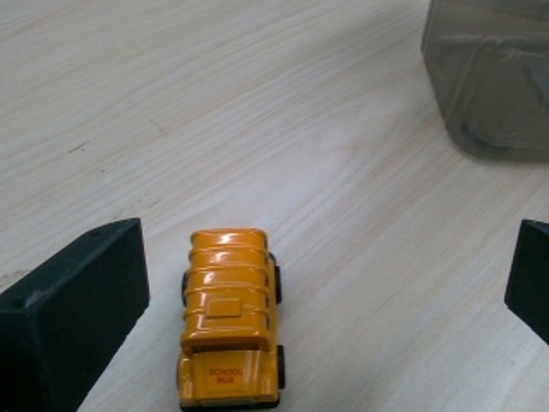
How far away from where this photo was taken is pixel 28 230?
19.3 cm

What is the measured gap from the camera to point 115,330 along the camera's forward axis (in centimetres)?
7.4

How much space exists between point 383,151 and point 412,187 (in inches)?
1.13

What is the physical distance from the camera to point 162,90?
0.250 meters

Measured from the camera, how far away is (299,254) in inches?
7.13

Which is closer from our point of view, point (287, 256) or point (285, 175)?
point (287, 256)

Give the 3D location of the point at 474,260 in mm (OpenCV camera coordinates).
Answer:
(98, 26, 176)

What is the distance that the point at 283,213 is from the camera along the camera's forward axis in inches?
7.66

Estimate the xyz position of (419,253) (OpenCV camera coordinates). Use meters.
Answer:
(0.072, 0.023, 0.180)

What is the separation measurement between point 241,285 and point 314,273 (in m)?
0.049

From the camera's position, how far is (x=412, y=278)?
0.173 metres

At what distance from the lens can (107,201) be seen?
0.661ft

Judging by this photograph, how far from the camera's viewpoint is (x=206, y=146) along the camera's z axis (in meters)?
0.221

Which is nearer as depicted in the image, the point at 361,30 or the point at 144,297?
the point at 144,297

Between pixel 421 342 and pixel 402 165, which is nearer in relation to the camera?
pixel 421 342

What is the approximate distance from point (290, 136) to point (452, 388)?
15.3 cm

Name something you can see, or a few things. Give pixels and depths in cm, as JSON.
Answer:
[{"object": "table", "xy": [187, 110], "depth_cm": 23.9}]

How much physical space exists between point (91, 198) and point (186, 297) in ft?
0.316
